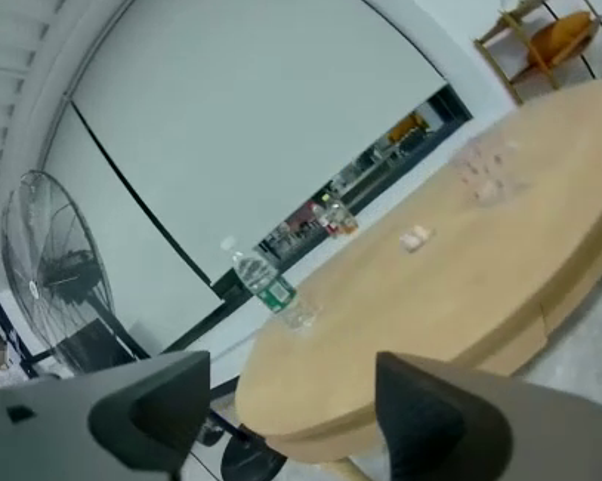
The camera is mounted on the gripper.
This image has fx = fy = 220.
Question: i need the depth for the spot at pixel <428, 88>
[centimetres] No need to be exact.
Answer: About 93 centimetres from the camera.

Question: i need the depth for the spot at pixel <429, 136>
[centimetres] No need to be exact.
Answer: About 115 centimetres from the camera.

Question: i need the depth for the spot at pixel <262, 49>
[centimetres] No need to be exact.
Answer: About 96 centimetres from the camera.

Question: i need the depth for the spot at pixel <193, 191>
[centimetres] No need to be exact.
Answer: About 119 centimetres from the camera.

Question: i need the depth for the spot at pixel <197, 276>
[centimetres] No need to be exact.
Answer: About 132 centimetres from the camera.

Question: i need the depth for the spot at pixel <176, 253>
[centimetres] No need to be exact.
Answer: About 130 centimetres from the camera.

